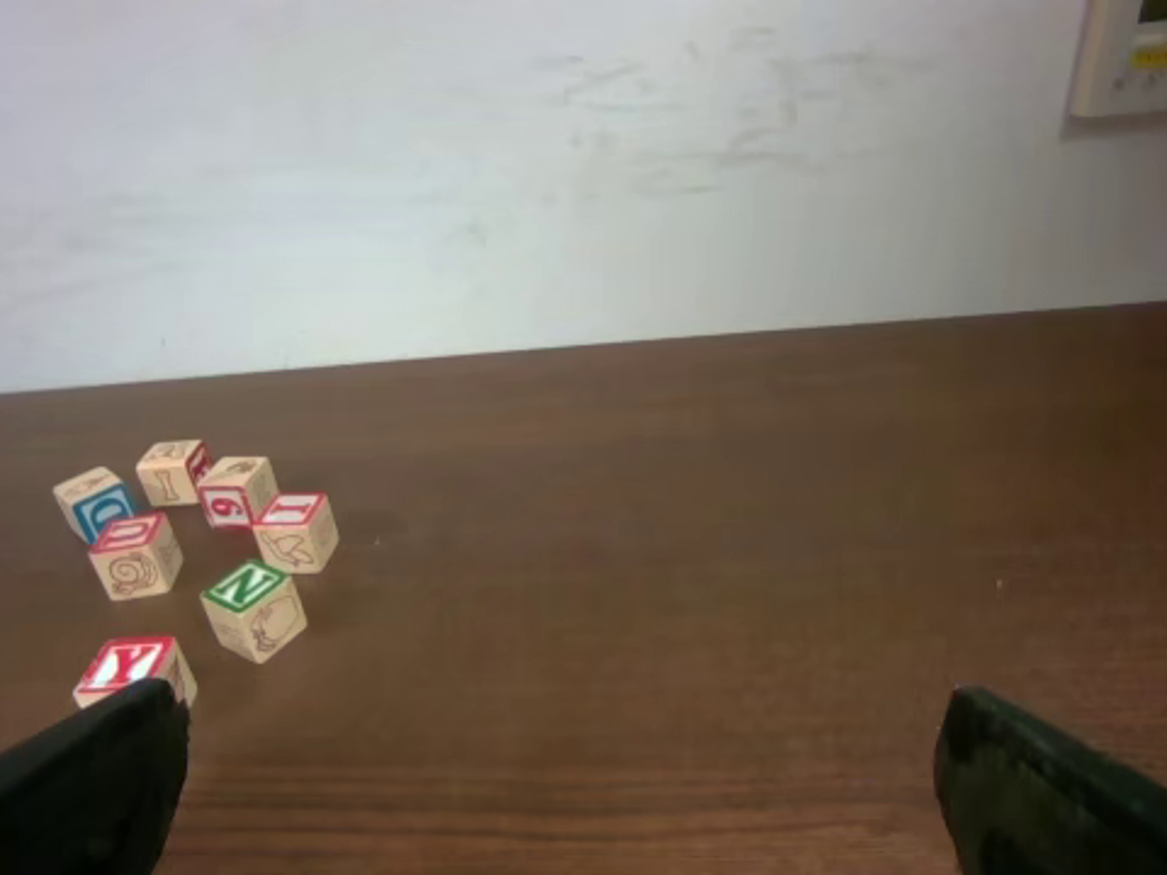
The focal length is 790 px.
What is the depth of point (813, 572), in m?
0.375
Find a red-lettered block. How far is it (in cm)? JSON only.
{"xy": [134, 657], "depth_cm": 31.9}
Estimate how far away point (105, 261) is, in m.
0.609
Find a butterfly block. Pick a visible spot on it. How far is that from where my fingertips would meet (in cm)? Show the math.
Where the fingertips would meet: at (555, 725), depth: about 9.5 cm
Butterfly block: at (254, 606), depth: about 34.4 cm
Ahead = object depth - fingertip depth = 34.4 - 9.5 = 24.9 cm
Right of the fingertips: about -13.2 cm
Down from the fingertips: about 4.0 cm
Distance = sqrt(ahead^2 + right^2 + down^2) = sqrt(24.9^2 + (-13.2)^2 + 4.0^2) = 28.5 cm
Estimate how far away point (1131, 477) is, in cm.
41.6
